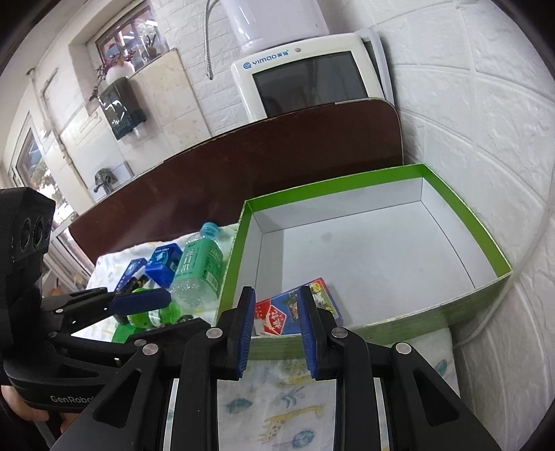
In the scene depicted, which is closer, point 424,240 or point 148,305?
point 148,305

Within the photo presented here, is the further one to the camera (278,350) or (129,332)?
(129,332)

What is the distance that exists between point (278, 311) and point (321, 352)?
150mm

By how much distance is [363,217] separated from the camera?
0.990 feet

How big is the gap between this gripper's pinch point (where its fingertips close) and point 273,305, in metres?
0.101

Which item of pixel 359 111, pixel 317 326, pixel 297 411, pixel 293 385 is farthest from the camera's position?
pixel 359 111

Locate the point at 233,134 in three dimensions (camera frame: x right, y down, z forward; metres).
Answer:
(-0.059, -0.142, 0.266)

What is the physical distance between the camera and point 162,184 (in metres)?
0.321

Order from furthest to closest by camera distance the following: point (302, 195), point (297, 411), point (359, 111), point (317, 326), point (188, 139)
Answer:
point (188, 139) → point (302, 195) → point (359, 111) → point (297, 411) → point (317, 326)

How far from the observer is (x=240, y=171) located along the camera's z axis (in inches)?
11.95

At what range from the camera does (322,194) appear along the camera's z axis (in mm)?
294

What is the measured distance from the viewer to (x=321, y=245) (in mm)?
290

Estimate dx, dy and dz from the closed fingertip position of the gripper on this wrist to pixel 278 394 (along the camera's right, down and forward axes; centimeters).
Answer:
(0.1, 11.2, 3.4)

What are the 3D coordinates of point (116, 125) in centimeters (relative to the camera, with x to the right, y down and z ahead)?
(-65.9, -46.4, 60.7)

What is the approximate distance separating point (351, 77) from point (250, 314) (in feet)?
1.114

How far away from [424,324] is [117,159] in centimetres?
119.9

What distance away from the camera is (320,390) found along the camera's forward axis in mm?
155

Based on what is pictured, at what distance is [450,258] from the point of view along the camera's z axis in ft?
0.654

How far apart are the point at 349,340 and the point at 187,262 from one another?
249mm

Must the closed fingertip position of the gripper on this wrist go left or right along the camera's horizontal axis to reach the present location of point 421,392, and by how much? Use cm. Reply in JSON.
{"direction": "right", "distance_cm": 4.9}

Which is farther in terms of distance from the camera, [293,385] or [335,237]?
[335,237]

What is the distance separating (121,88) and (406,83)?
942 mm

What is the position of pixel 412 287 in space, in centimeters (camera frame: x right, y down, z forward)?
(15.2, 5.5, 19.9)

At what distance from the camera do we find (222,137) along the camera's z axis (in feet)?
0.884

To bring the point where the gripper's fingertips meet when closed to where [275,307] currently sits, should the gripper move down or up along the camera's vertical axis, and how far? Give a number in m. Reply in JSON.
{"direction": "down", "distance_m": 0.039}

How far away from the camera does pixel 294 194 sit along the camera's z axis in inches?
11.68

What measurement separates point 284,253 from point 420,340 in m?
0.210
